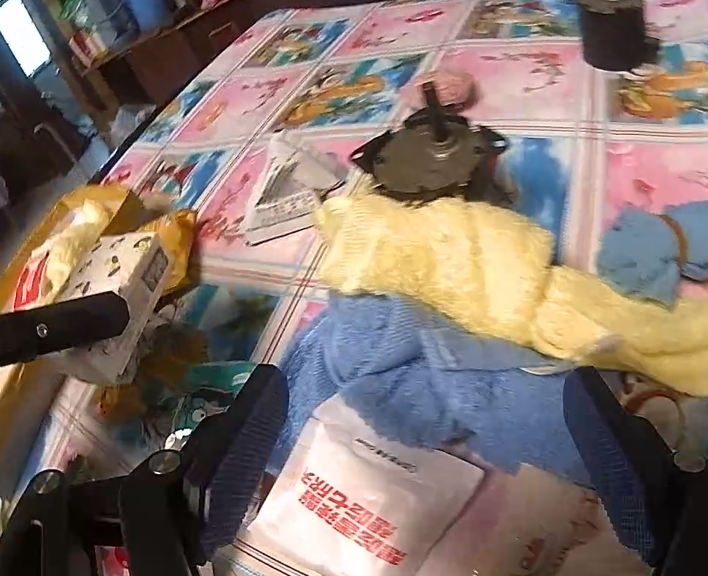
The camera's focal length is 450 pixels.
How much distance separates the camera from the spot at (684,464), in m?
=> Approximately 0.062 m.
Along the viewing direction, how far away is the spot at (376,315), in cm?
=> It's roughly 16.6 cm from the lens.
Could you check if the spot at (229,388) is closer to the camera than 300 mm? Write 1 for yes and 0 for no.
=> 1
